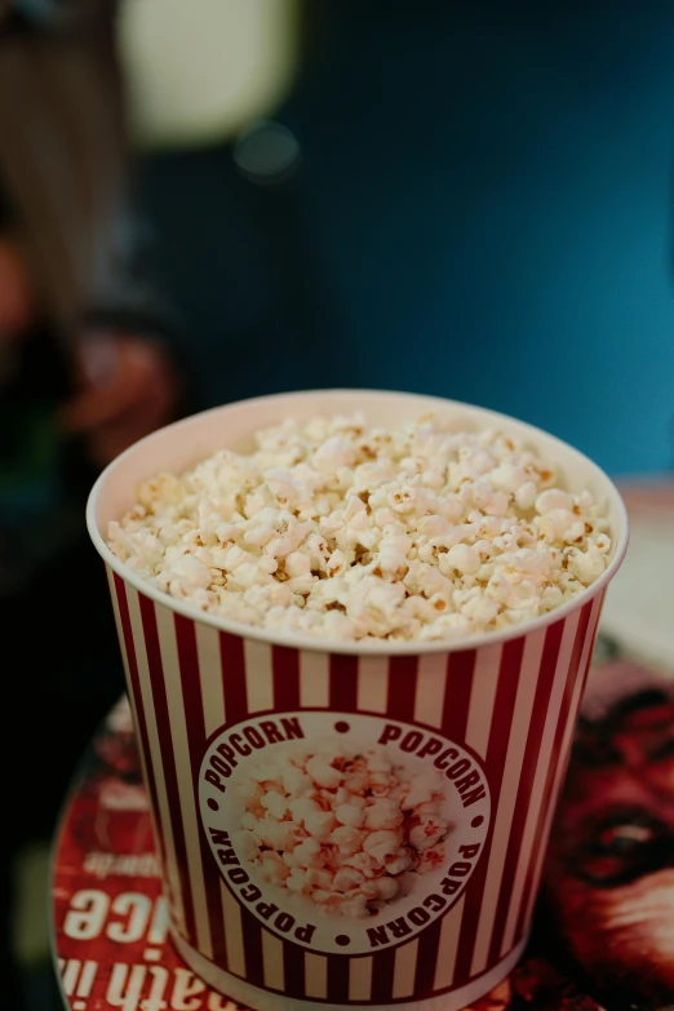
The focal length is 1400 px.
Compute the depth of the circular logo on bucket at <344, 824> in camera coordinates. Answer: 44.4 cm
Point <509, 797> is how far from the camera? Answer: 46.3 cm
The popcorn at <368, 531> or point <111, 859>: which one is nearer the camera? Answer: The popcorn at <368, 531>
Estimate depth: point <429, 801>. Answer: 44.4 cm
Compute the depth of point <501, 807> in camera coordinates. Answer: 46.3 cm
